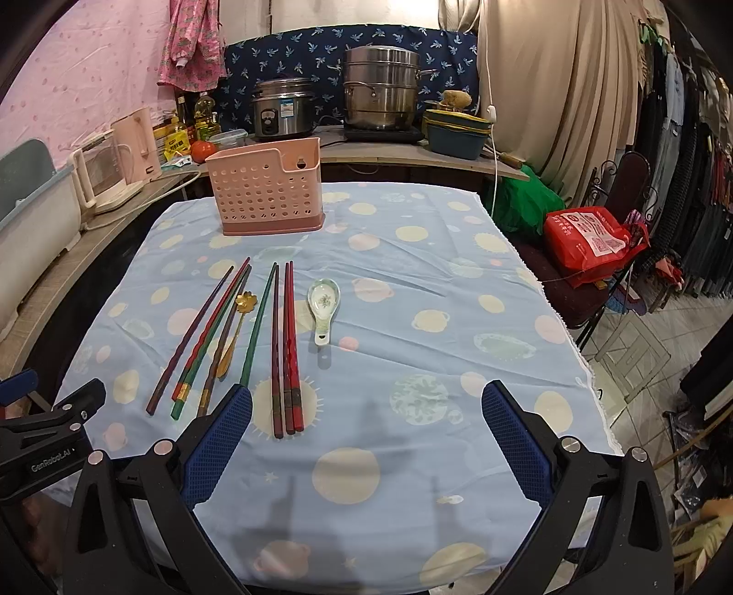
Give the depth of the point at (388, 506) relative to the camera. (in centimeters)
17.0 centimeters.
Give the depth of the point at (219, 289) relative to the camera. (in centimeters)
33.9 centimeters.
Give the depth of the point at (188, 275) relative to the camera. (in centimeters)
36.3 centimeters.
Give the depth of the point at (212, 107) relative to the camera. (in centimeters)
81.2 centimeters.
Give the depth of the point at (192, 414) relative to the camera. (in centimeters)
21.4 centimeters.
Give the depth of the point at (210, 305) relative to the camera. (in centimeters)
31.7 centimeters.
